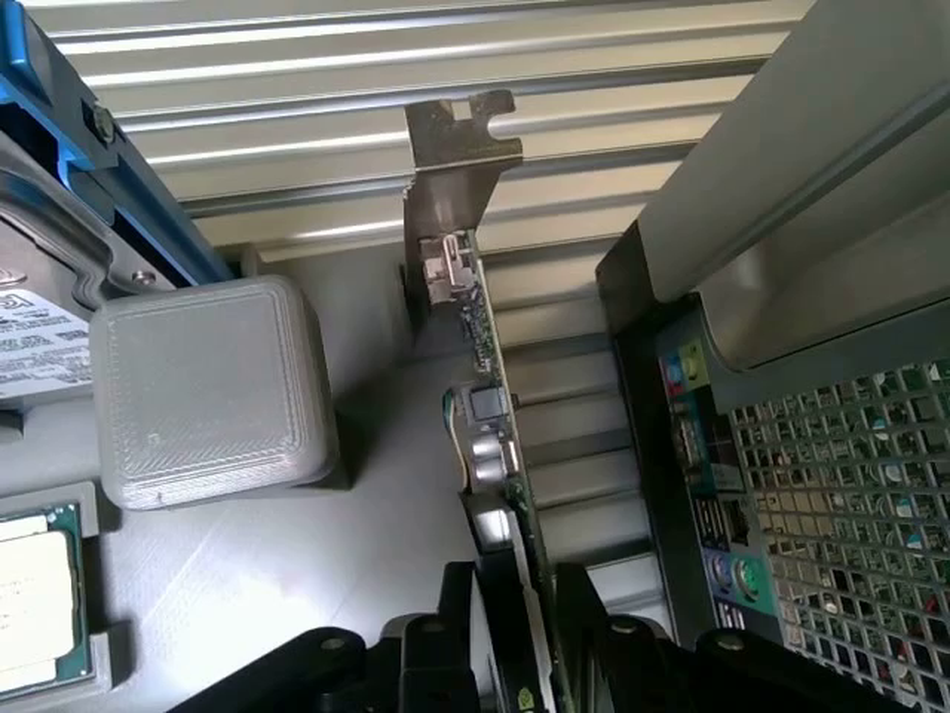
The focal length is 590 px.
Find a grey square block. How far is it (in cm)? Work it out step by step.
Position in the image: (208, 394)
Edges: (95, 412), (327, 373)
Size in the image = sqrt((327 - 95)^2 + (412 - 373)^2) = 235 px
Real size: about 3.0 cm
Depth = focal length * real size / size in the image = 590 * 3.0 / 235 = 7.5 cm
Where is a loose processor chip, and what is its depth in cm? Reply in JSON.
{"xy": [30, 594], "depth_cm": 17.8}
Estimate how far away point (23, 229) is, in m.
0.098
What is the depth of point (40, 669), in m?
0.175
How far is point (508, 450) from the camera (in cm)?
13.2
